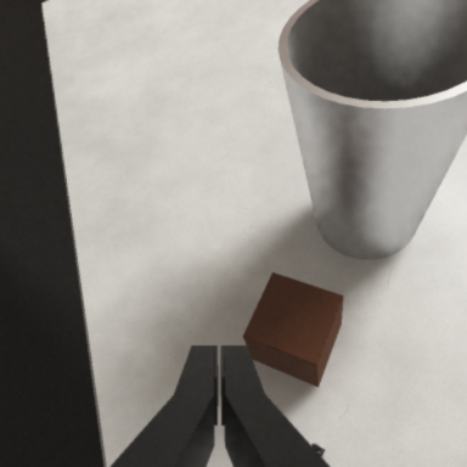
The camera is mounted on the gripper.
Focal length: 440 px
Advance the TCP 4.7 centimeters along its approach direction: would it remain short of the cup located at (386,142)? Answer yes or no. no
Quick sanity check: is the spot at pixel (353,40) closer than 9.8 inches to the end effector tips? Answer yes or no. yes
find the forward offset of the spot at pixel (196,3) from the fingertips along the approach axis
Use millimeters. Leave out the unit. 300
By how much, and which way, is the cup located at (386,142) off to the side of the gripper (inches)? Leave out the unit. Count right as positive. 2.1
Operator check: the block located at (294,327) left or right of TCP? right
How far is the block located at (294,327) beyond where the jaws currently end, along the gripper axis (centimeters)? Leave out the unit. 5.9
